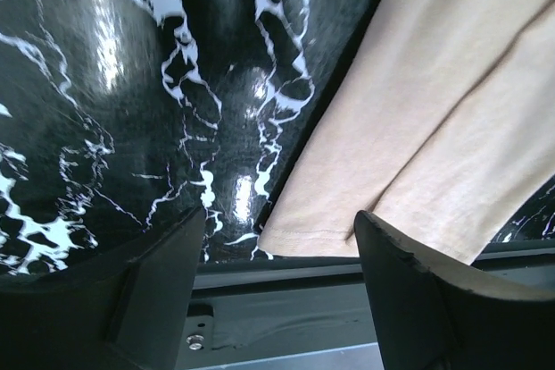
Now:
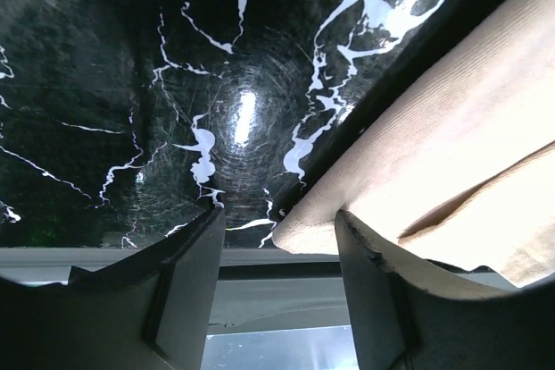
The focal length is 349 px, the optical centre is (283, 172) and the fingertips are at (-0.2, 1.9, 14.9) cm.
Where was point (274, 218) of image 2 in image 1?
[256, 232]
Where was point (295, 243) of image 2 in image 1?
[272, 245]
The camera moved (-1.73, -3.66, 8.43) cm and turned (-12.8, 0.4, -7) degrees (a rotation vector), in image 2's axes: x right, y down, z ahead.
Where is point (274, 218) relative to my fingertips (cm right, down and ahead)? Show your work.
Match in image 1: (256, 232)
Lens distortion: small
Corrected for the turn = (256, 232) rotated by (12.8, -0.4, 7) degrees = (252, 150)
Disparity in y = 150 - 218 = -68 px
Pixels from centre = 150 - 172 = -22 px
Depth = (focal length * move down - pixels from centre * move ahead) / disparity = (349 * (-3.66) - (-22) * 8.43) / (-68) = (-1277.34 - (-185.46)) / (-68) = -1091.88 / (-68) = 16.1 cm
Right of the camera = (x - centre x) * depth / focal length = (274 - 283) * 16.1 / 349 = -0.4 cm
Down from the camera = (y - centre y) * depth / focal length = (218 - 172) * 16.1 / 349 = 2.1 cm
Offset = (right, down, depth) - fingertips = (-0.4, 2.1, 16.1) - (-0.2, 1.9, 14.9) = (-0.2, 0.2, 1.2) cm
If I closed now, would that point be between the fingertips? maybe
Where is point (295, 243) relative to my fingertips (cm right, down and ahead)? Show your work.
Match in image 1: (272, 245)
Lens distortion: small
Corrected for the turn = (272, 245) rotated by (12.8, -0.4, 7) degrees = (266, 164)
Disparity in y = 164 - 243 = -79 px
Pixels from centre = 164 - 172 = -8 px
Depth = (focal length * move down - pixels from centre * move ahead) / disparity = (349 * (-3.66) - (-8) * 8.43) / (-79) = (-1277.34 - (-67.44)) / (-79) = -1209.9 / (-79) = 15.3 cm
Right of the camera = (x - centre x) * depth / focal length = (295 - 283) * 15.3 / 349 = 0.5 cm
Down from the camera = (y - centre y) * depth / focal length = (243 - 172) * 15.3 / 349 = 3.1 cm
Offset = (right, down, depth) - fingertips = (0.5, 3.1, 15.3) - (-0.2, 1.9, 14.9) = (0.7, 1.2, 0.4) cm
If I closed now, would that point be between the fingertips? maybe
